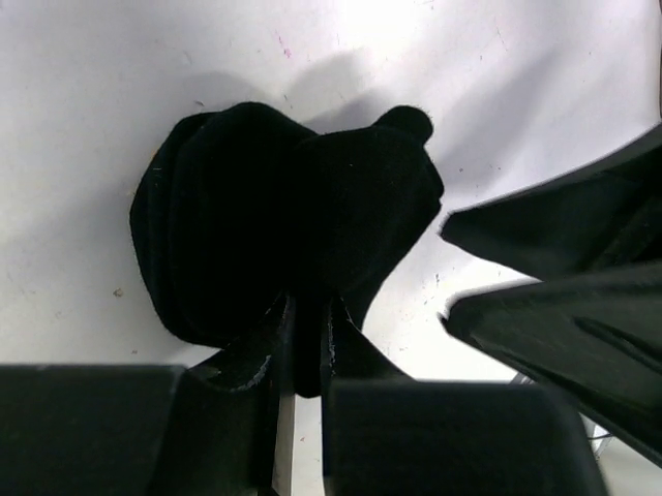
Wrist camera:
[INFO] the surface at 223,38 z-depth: 12.3 centimetres
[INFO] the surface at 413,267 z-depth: 22.0 centimetres
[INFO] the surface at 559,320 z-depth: 11.0 centimetres
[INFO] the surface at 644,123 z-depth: 38.0 centimetres
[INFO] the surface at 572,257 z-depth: 17.1 centimetres
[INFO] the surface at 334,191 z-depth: 13.2 centimetres
